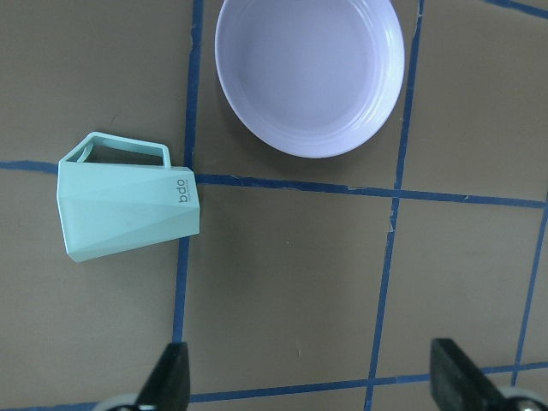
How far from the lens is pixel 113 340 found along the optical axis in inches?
15.85

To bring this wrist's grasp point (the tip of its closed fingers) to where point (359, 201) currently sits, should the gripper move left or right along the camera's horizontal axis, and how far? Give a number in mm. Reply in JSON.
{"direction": "right", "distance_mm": 84}

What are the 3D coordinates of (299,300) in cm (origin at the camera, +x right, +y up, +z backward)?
(2.6, -10.7, -45.8)

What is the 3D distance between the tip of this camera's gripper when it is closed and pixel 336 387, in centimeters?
37.5

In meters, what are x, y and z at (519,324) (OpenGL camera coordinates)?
(0.348, -0.167, -0.566)

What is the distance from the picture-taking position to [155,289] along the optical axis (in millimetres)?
408

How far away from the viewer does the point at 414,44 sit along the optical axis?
1.483 feet

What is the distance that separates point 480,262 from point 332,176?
248mm

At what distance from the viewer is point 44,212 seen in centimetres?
36.7

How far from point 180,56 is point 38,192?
0.18 metres

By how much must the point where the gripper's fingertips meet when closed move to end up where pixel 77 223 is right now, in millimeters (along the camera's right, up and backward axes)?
(-166, 44, -147)

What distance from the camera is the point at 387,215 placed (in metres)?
0.47

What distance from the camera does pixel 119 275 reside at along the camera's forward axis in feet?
1.30

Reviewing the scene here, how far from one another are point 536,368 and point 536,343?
0.136ft

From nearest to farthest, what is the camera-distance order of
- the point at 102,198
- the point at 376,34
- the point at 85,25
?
the point at 102,198 → the point at 85,25 → the point at 376,34

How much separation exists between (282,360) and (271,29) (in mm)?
362

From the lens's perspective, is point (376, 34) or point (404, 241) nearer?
point (376, 34)

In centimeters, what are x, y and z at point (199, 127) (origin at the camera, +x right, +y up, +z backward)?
(-7.7, 8.0, -39.6)

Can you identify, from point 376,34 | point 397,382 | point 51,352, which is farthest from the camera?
point 397,382

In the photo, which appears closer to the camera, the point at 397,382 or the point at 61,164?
the point at 61,164

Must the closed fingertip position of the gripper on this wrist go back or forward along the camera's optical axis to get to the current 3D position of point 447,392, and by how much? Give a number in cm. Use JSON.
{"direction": "back", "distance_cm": 2.9}

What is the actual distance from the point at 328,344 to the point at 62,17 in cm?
43.7

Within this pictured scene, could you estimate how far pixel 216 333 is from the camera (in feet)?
1.42

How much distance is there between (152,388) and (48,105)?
326 millimetres

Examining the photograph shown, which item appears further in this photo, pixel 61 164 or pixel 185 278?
pixel 185 278

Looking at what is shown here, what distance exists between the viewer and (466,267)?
1.713 ft

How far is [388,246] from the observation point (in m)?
0.48
